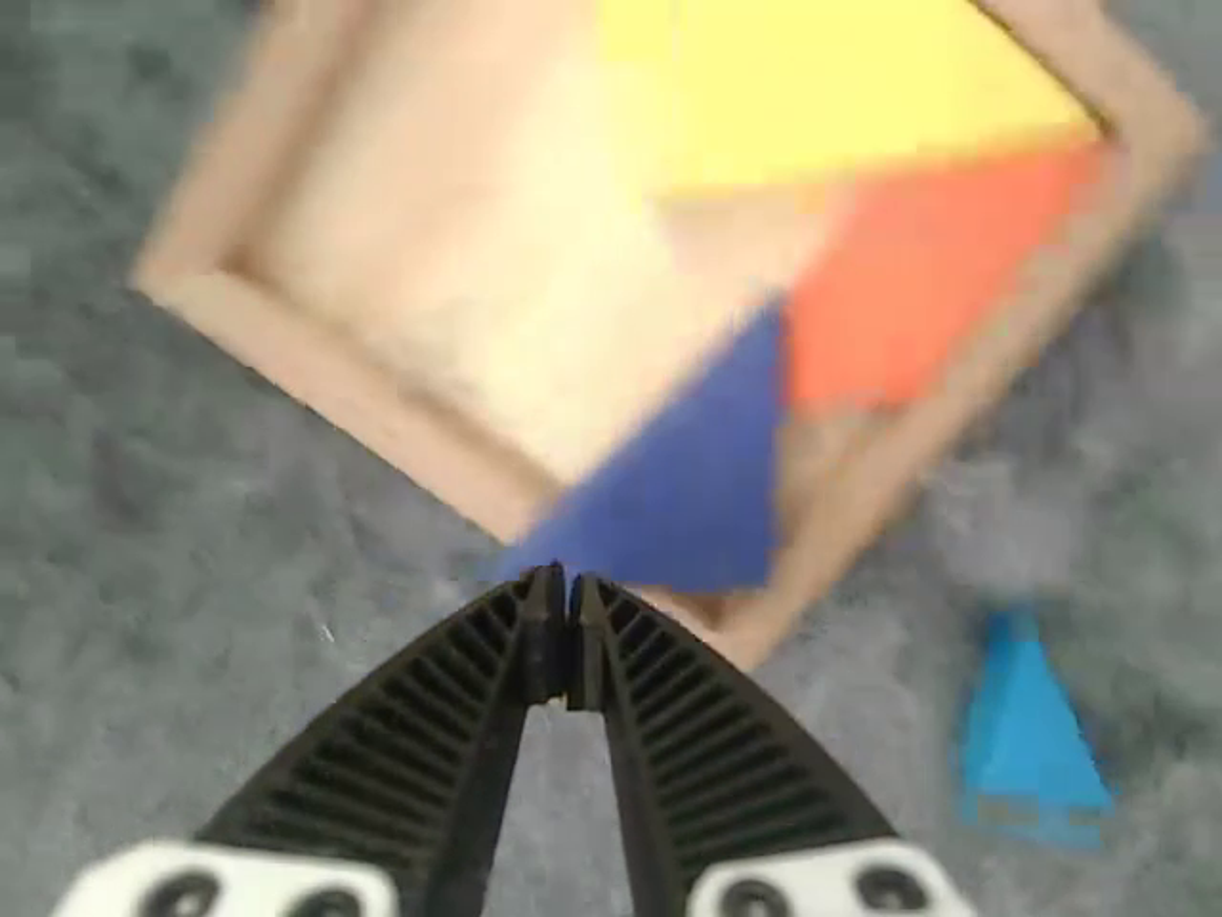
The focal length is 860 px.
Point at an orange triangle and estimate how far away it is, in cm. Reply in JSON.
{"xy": [919, 268], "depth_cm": 14.0}
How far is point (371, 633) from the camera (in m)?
0.17
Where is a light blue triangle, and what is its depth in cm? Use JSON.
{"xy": [1022, 736], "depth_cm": 16.3}
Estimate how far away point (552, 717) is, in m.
0.17
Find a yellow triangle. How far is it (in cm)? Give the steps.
Location: (823, 77)
Edges: (615, 100), (1075, 100)
Apparent span = 1075 − 615 = 460 px
True span ≈ 7.1 cm
Depth = focal length × true span ÷ apparent span = 860 × 7.1 ÷ 460 = 13.3 cm
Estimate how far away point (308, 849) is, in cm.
7.6
